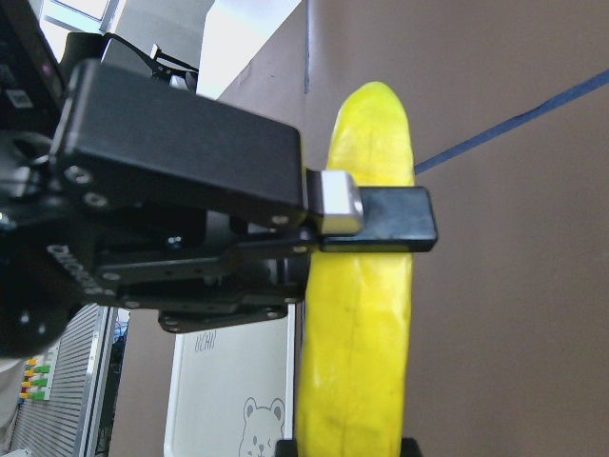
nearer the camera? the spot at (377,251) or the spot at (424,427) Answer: The spot at (377,251).
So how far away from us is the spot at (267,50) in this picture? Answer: 0.793 meters.
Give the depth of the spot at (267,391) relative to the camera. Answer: 0.548 meters.
